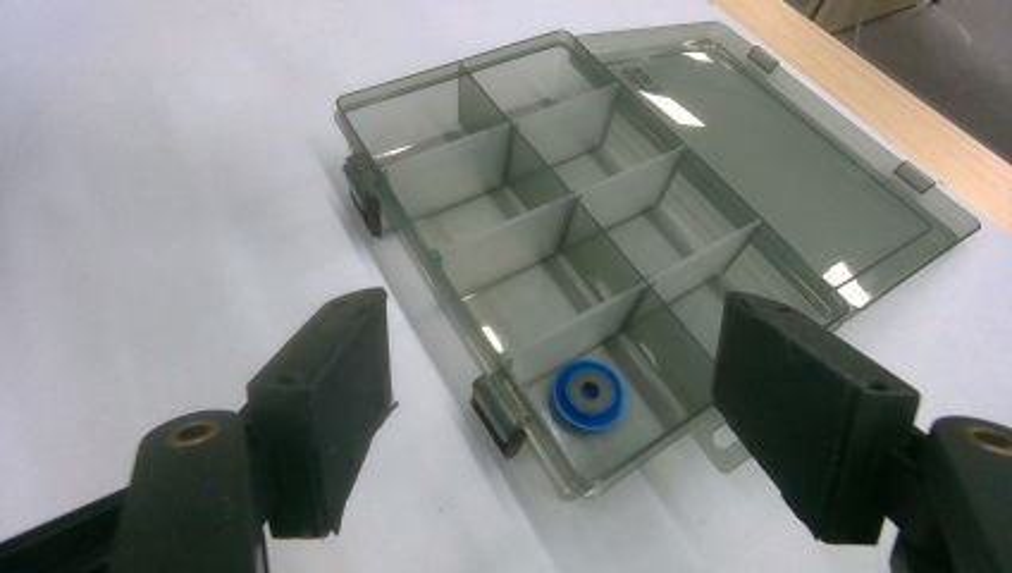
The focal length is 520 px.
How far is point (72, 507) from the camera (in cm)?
17.5
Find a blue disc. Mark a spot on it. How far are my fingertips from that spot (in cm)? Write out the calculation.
Where the fingertips would meet: pixel (545, 326), depth ≈ 11.2 cm
Blue disc: pixel (588, 399), depth ≈ 20.0 cm
Forward = object depth - fingertip depth = 20.0 - 11.2 = 8.8 cm
Right of the fingertips ≈ 2.4 cm
Down from the fingertips ≈ 3.5 cm
Straight-line distance = √(forward² + right² + down²) = √(8.8² + 2.4² + 3.5²) = 9.8 cm
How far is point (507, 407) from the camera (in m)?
0.171
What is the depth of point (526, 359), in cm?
18.4
